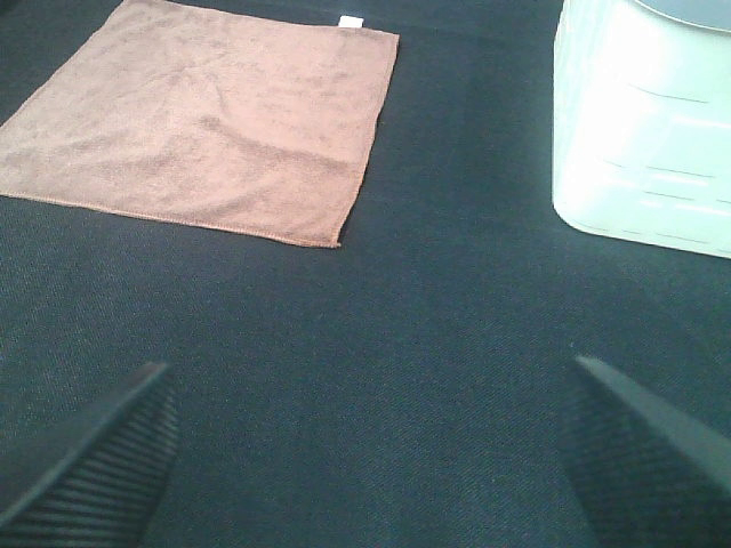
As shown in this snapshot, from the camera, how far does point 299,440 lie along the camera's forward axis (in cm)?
36.2

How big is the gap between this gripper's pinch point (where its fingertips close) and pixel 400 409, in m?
0.267

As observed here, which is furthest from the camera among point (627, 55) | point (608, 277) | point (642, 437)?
point (608, 277)

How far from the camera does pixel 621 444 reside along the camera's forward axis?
96 mm

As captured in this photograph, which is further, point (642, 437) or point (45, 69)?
point (45, 69)

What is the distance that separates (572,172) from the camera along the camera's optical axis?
0.452 meters

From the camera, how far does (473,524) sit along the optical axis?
1.101 ft

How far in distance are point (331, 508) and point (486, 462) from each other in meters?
0.099

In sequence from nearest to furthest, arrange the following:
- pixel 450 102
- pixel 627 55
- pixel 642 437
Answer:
pixel 642 437 < pixel 627 55 < pixel 450 102

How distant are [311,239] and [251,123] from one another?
155mm

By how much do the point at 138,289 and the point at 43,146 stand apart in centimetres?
19.3

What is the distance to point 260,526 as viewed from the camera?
0.331 meters

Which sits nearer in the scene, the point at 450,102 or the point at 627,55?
the point at 627,55

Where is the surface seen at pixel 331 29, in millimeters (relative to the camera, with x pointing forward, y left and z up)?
(652, 39, 256)

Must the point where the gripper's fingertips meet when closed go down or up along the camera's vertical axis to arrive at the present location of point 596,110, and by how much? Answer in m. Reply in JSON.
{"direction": "up", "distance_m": 0.133}

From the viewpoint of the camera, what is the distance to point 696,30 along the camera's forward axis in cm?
32.9

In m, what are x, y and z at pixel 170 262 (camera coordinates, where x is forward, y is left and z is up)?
(0.443, 0.151, -0.006)

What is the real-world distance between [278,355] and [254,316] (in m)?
0.037

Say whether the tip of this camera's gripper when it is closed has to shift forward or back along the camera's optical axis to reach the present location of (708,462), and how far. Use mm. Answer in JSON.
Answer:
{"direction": "back", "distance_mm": 43}

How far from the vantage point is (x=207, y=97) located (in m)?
0.569

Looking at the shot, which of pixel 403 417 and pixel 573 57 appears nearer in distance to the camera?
pixel 403 417

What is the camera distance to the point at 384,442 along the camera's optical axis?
36.3cm

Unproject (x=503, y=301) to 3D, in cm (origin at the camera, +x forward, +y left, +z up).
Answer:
(43.3, -10.4, -3.6)

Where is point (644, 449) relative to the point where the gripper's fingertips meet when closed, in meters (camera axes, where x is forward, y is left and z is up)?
(-0.031, -0.043, 0.001)

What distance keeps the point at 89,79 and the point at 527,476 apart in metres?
0.539

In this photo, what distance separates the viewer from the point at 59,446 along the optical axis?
0.084 m

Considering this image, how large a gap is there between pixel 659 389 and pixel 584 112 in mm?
203
